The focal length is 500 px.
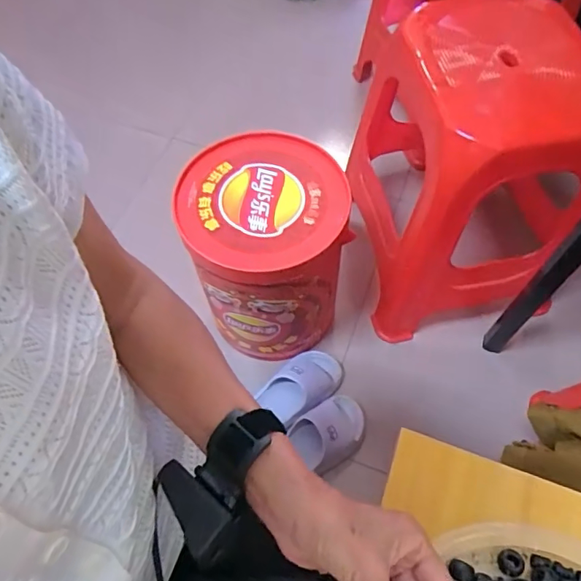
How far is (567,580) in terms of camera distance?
0.343 m

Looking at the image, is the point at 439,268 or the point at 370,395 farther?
the point at 370,395

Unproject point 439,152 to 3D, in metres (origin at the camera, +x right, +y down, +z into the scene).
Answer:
(0.209, -0.195, 0.699)

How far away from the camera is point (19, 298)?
0.218 meters

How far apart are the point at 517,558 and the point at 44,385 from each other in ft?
1.118

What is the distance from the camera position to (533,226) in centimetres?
81.2

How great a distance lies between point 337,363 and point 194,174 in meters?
0.442

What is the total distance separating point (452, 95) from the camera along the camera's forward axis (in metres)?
0.692

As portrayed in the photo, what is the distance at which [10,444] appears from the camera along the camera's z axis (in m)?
0.221

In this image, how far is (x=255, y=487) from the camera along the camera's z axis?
0.318m

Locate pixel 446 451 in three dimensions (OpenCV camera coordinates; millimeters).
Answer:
(127, 131, 404)

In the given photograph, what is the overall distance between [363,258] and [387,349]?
0.599 ft

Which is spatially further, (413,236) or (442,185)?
(413,236)

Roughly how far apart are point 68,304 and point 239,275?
42.4 centimetres

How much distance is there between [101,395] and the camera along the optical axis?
0.274m

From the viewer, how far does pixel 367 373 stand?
3.120 ft

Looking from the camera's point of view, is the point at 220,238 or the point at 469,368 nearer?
the point at 220,238

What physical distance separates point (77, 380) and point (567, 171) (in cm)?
68.6

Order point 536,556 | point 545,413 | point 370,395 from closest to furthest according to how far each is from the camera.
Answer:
point 536,556
point 545,413
point 370,395

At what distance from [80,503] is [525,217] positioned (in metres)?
0.769

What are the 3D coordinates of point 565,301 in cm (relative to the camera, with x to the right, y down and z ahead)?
(55.1, 2.3, 99.3)

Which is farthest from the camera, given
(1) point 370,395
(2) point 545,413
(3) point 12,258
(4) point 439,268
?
(1) point 370,395

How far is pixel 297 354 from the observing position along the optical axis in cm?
93.6
